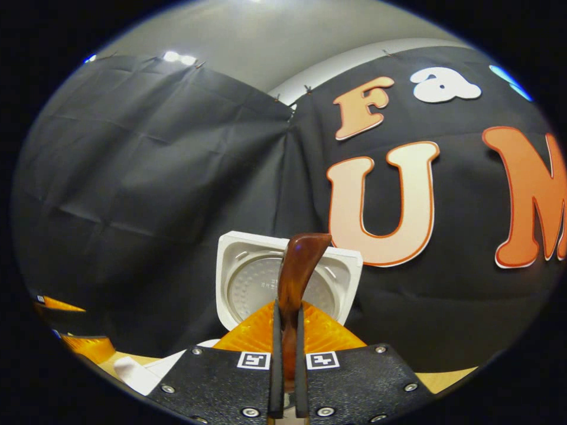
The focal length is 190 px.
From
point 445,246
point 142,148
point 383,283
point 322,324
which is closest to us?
point 322,324

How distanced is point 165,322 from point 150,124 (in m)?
0.878

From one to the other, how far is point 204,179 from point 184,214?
0.550 ft

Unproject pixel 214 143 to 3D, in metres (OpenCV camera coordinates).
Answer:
(-0.275, -0.313, 0.677)

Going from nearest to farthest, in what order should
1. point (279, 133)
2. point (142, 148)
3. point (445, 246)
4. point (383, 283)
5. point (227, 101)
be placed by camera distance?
1. point (445, 246)
2. point (383, 283)
3. point (142, 148)
4. point (227, 101)
5. point (279, 133)

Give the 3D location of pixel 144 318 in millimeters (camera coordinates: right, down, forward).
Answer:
(-541, 456, 464)

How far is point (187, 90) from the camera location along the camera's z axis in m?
0.583

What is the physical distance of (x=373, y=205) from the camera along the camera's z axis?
0.391 m

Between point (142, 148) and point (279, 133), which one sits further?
point (279, 133)

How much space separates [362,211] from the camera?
0.412m

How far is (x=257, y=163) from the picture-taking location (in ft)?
2.533

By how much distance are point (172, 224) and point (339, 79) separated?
974 millimetres

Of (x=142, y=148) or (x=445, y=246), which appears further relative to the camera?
(x=142, y=148)

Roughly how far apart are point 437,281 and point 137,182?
3.005 feet

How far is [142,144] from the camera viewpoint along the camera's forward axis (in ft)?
1.712

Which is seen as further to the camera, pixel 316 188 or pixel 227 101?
pixel 227 101

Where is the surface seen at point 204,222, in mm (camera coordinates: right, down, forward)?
(-315, 45, 704)

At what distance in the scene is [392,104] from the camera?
1.233 feet

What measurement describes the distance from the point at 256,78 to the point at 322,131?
2.217 metres

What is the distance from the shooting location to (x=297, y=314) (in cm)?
11.6

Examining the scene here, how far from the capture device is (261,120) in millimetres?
809

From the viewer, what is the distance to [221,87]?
67.5 centimetres

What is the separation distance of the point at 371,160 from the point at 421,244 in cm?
25.5
